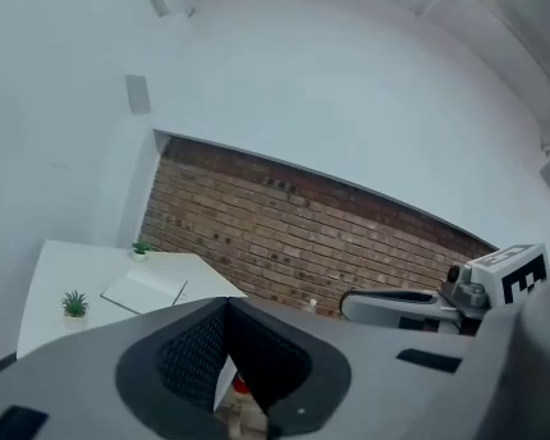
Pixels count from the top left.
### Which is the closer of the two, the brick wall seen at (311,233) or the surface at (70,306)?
surface at (70,306)

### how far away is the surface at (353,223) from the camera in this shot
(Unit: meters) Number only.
1.202

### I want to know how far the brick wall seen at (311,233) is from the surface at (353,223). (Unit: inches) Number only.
10.9

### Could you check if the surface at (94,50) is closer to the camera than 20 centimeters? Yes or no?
no

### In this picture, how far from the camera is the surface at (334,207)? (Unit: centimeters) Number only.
118.3

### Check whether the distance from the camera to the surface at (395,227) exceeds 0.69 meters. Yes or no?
yes

